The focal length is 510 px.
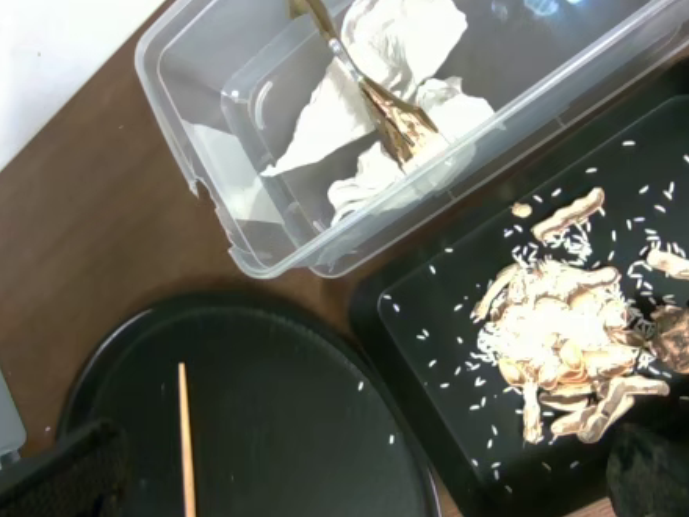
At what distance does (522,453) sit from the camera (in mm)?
337

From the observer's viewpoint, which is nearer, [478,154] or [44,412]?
[478,154]

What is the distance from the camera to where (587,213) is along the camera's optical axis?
1.066ft

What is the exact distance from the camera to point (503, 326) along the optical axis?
1.122ft

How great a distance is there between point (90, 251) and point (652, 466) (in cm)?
51.0

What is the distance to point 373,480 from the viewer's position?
37.5cm

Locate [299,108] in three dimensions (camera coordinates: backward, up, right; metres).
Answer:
(-0.403, 0.118, -0.034)

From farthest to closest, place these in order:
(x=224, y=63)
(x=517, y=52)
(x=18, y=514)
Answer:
1. (x=224, y=63)
2. (x=517, y=52)
3. (x=18, y=514)

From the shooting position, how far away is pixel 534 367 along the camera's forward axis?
333 mm

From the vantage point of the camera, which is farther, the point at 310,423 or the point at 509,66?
the point at 310,423

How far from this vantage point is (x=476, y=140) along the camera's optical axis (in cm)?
29.6

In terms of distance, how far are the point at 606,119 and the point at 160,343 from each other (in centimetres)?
39.3

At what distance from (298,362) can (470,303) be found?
0.142 m

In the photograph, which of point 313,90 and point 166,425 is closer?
point 313,90

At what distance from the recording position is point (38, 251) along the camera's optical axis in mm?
522

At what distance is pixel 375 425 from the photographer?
0.375 meters

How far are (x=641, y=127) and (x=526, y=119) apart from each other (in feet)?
0.265

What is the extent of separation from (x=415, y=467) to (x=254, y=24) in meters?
0.341

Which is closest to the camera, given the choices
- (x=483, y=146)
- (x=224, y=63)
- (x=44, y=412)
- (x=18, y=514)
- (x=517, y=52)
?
(x=18, y=514)

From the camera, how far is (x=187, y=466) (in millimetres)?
439

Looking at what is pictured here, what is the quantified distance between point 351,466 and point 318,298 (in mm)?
129

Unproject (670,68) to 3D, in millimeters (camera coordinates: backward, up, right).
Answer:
(-308, 119, 205)

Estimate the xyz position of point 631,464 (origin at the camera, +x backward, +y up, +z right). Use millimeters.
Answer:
(-85, -36, 50)
